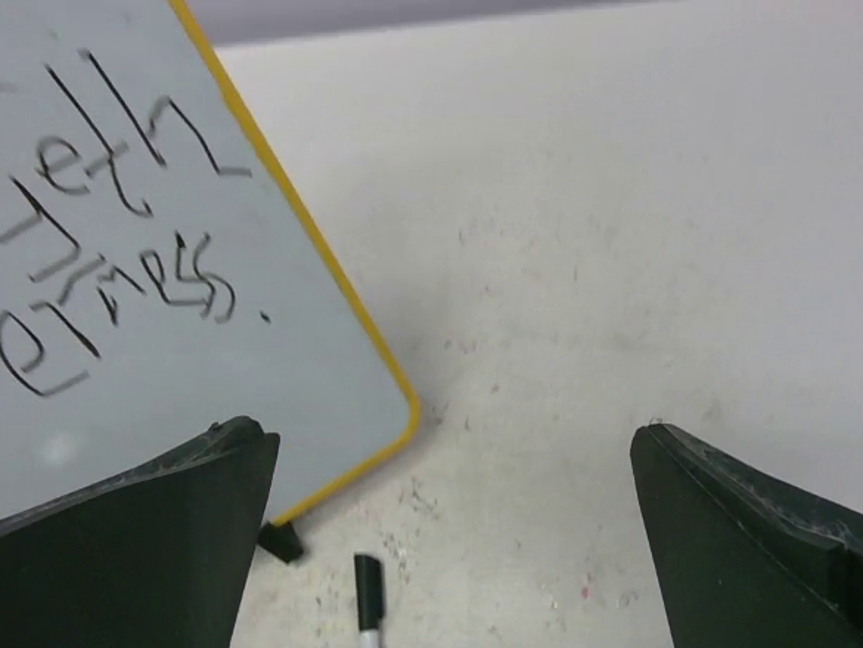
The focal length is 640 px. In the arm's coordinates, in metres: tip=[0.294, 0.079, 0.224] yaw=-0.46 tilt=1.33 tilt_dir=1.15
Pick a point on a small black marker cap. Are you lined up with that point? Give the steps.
Small black marker cap: pixel (369, 576)
Going straight down, the gripper lands at: (526, 567)
Gap right in the picture ~ -0.086 m
Gap up in the picture ~ -0.005 m
Picture right, in the arm's axes = (cos(yaw), sin(yaw)) = (cos(-0.46), sin(-0.46)) = (0.896, -0.444)
Picture up, in the arm's axes = (-sin(yaw), cos(yaw)) = (0.444, 0.896)
Move = gap right * picture right + gap up * picture up = -0.086 * (0.896, -0.444) + (-0.005) * (0.444, 0.896) = (-0.079, 0.034) m
Target = tip + move = (0.294, 0.079) + (-0.079, 0.034) = (0.215, 0.113) m
Length of the move = sqrt((-0.079)**2 + 0.034**2) = 0.086 m
Lined up (within 0.02 m)? 0.086 >= 0.02, so no
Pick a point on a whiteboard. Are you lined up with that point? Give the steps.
Whiteboard: pixel (101, 301)
Going straight down, the gripper lands at: (526, 567)
Gap right in the picture ~ -0.179 m
Gap up in the picture ~ 0.101 m
Picture right, in the arm's axes = (cos(yaw), sin(yaw)) = (cos(-0.46), sin(-0.46)) = (0.896, -0.444)
Picture up, in the arm's axes = (-sin(yaw), cos(yaw)) = (0.444, 0.896)
Move = gap right * picture right + gap up * picture up = -0.179 * (0.896, -0.444) + 0.101 * (0.444, 0.896) = (-0.116, 0.170) m
Target = tip + move = (0.294, 0.079) + (-0.116, 0.170) = (0.178, 0.249) m
Length of the move = sqrt((-0.116)**2 + 0.170**2) = 0.206 m
Lined up (within 0.02 m)? 0.206 >= 0.02, so no
